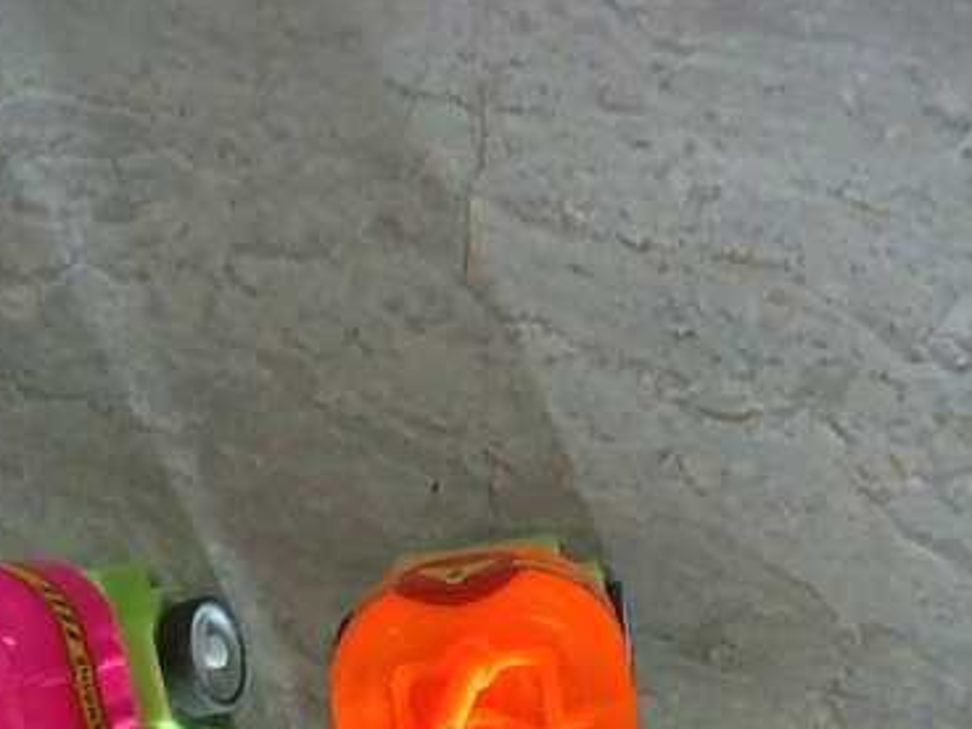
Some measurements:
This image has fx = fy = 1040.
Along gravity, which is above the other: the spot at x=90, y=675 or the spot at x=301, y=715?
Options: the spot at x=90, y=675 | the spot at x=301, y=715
the spot at x=90, y=675
